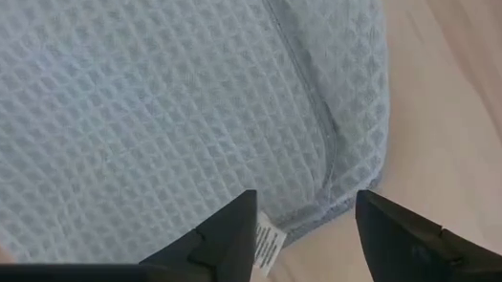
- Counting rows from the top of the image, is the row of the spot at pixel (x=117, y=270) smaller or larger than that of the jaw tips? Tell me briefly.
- The row number is larger for the spot at pixel (x=117, y=270).
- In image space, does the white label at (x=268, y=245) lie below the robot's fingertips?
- Yes.
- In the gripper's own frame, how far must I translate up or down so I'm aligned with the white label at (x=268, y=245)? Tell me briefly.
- Go 4.7 centimeters down.
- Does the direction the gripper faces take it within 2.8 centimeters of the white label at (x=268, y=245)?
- No
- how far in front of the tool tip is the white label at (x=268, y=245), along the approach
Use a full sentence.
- The axial distance from the jaws to the white label at (x=268, y=245) is 3.6 centimeters.
